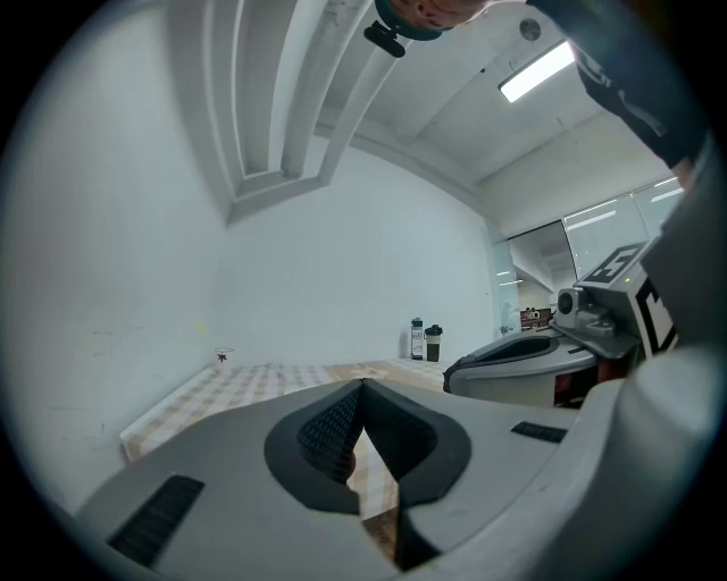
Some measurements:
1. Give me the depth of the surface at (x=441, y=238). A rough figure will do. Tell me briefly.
Close to 5 ft.
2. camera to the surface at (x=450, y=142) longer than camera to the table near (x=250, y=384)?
yep
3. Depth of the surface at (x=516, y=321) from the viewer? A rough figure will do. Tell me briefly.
Around 6 ft.
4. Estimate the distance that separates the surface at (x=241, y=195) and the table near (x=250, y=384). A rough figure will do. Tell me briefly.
Roughly 3 ft.
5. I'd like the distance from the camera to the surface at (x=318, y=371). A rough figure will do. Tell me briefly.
Roughly 2 ft.
